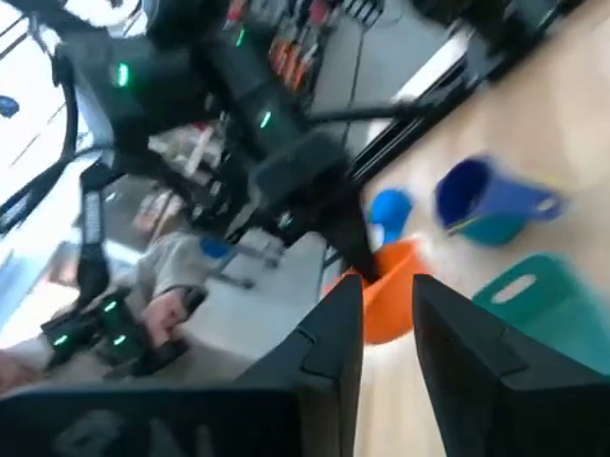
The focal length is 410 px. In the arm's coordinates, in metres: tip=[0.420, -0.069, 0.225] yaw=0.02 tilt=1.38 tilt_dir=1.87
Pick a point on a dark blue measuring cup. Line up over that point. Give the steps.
Dark blue measuring cup: pixel (488, 203)
Spot straight below the gripper: right of the picture
Error right in the picture ≈ -0.040 m
Error up in the picture ≈ 0.215 m
Picture right, in the arm's axes = (cos(yaw), sin(yaw)) = (cos(0.02), sin(0.02)) = (1.000, 0.020)
Picture up, in the arm's axes = (-sin(yaw), cos(yaw)) = (-0.020, 1.000)
Move = error right × picture right + error up × picture up = -0.040 × (1.000, 0.020) + 0.215 × (-0.020, 1.000) = (-0.044, 0.214) m
Target = tip + move = (0.420, -0.069) + (-0.044, 0.214) = (0.376, 0.145) m
Length of the move = √((-0.044)² + 0.214²) = 0.218 m
Lined up already (within 0.02 m)? 0.218 ≥ 0.02, so no
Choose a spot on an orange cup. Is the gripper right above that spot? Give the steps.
Orange cup: pixel (386, 293)
Spot straight below the gripper: right of the picture
Error right in the picture ≈ -0.070 m
Error up in the picture ≈ 0.082 m
Picture right, in the arm's axes = (cos(yaw), sin(yaw)) = (cos(0.02), sin(0.02)) = (1.000, 0.020)
Picture up, in the arm's axes = (-sin(yaw), cos(yaw)) = (-0.020, 1.000)
Move = error right × picture right + error up × picture up = -0.070 × (1.000, 0.020) + 0.082 × (-0.020, 1.000) = (-0.072, 0.081) m
Target = tip + move = (0.420, -0.069) + (-0.072, 0.081) = (0.348, 0.012) m
Length of the move = √((-0.072)² + 0.081²) = 0.108 m
Lined up (within 0.02 m)? 0.108 ≥ 0.02, so no
